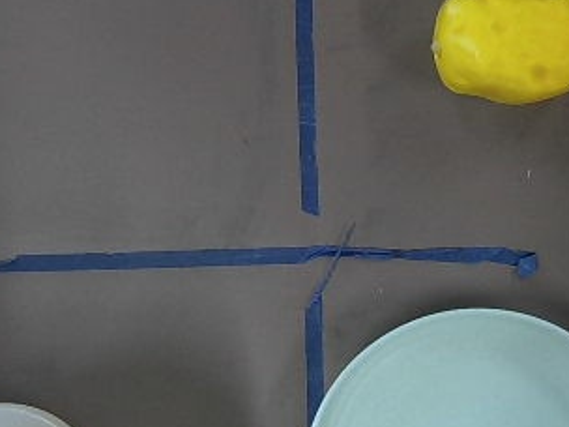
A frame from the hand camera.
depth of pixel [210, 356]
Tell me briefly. Seen from the camera, pixel [210, 356] lies at a depth of 52 centimeters.
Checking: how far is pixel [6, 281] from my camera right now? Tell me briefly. Relative to the camera, pixel [6, 281] sits at a depth of 52 centimeters.
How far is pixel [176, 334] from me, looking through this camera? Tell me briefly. Measured from the camera, pixel [176, 334] is 52 centimeters away.
